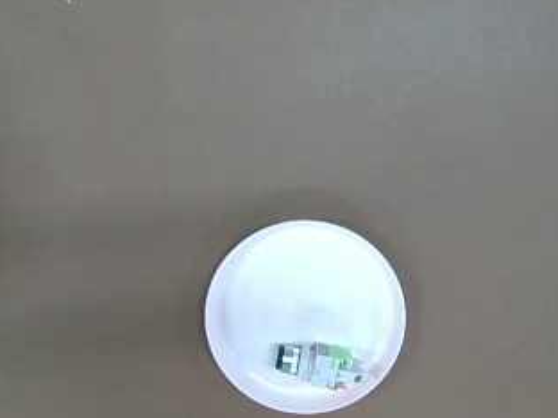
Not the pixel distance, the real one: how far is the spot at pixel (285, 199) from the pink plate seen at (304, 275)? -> Approximately 7.4 centimeters.
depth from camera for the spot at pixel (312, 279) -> Approximately 64.3 centimeters.
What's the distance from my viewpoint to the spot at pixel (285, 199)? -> Approximately 64.0 centimeters.
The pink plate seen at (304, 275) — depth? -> Approximately 64.3 centimeters.
